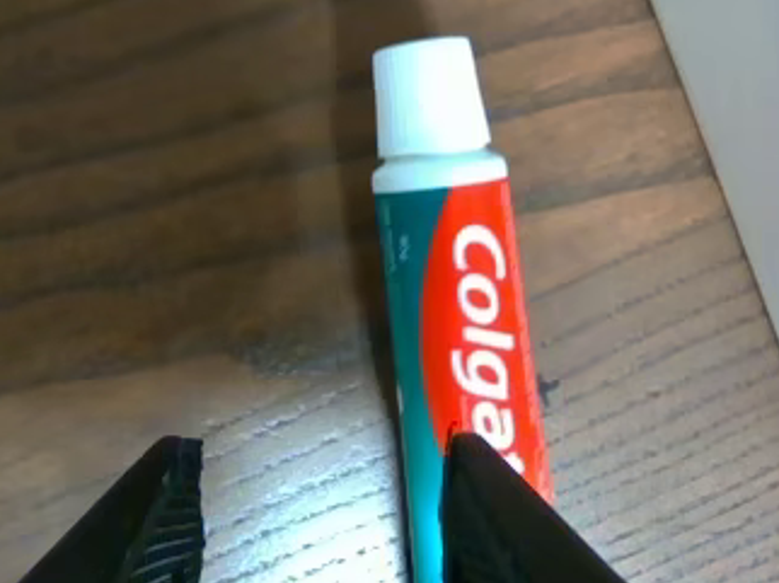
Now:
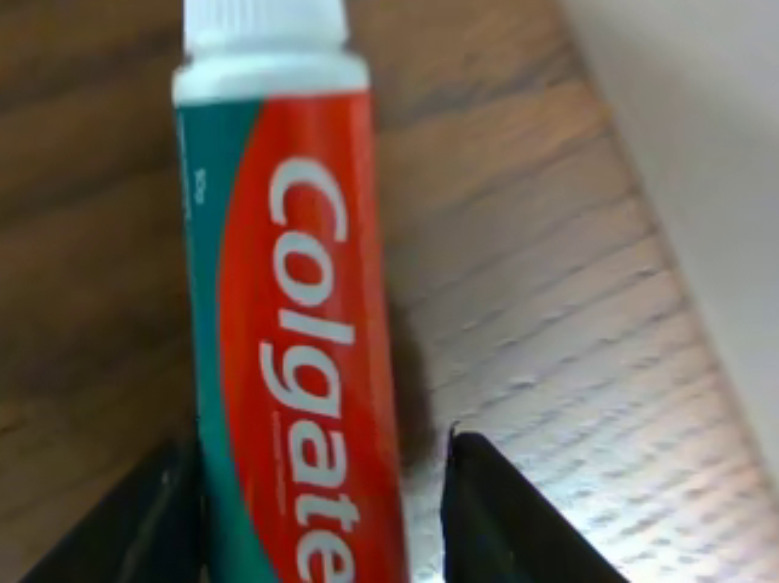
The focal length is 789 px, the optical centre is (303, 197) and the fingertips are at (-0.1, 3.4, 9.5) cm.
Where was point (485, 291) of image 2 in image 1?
[629, 322]
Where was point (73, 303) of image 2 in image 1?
[345, 310]
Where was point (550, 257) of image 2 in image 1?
[678, 301]
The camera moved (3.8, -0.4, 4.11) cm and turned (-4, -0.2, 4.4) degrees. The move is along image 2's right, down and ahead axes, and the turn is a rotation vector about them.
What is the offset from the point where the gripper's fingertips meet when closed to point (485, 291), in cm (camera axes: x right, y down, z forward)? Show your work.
In image 1: (629, 322)
Lens distortion: small
Corrected for the turn = (629, 322) rotated by (4, 0.2, -4.4) degrees = (636, 241)
Disparity in x = 636 - 485 = 151 px
Pixels from centre = 636 - 303 = 333 px
Depth = (focal length * move right - pixels from centre * move ahead) / disparity = (789 * 3.8 - 333 * 4.11) / 151 = (2998.2 - 1368.63) / 151 = 1629.57 / 151 = 10.8 cm
Right of the camera = (x - centre x) * depth / focal length = (485 - 303) * 10.8 / 789 = 2.5 cm
Down from the camera = (y - centre y) * depth / focal length = (291 - 197) * 10.8 / 789 = 1.3 cm
From the fingertips = (right, down, depth) - fingertips = (2.5, 1.3, 10.8) - (-0.1, 3.4, 9.5) = (2.6, -2.1, 1.3) cm
If I closed now, would that point be between the fingertips? no
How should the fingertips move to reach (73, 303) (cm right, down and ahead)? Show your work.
In image 1: (345, 310)
Lens distortion: small
Corrected for the turn = (345, 310) rotated by (4, 0.2, -4.4) degrees = (354, 251)
Disparity in x = 354 - 73 = 281 px
Pixels from centre = 354 - 303 = 51 px
Depth = (focal length * move right - pixels from centre * move ahead) / disparity = (789 * 3.8 - 51 * 4.11) / 281 = (2998.2 - 209.61) / 281 = 2788.59 / 281 = 9.9 cm
Right of the camera = (x - centre x) * depth / focal length = (73 - 303) * 9.9 / 789 = -2.9 cm
Down from the camera = (y - centre y) * depth / focal length = (303 - 197) * 9.9 / 789 = 1.3 cm
From the fingertips = (right, down, depth) - fingertips = (-2.9, 1.3, 9.9) - (-0.1, 3.4, 9.5) = (-2.8, -2.1, 0.4) cm
If I closed now, would that point be between the fingertips? maybe
